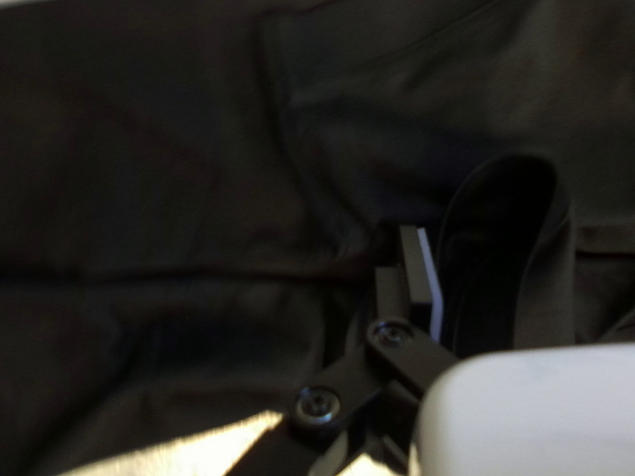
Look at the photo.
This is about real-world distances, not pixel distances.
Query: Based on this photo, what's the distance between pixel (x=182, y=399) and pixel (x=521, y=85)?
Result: 21.4 cm.
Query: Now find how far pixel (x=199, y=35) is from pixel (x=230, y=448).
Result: 20.6 cm.
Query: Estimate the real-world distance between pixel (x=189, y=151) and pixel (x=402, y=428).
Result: 16.6 cm.
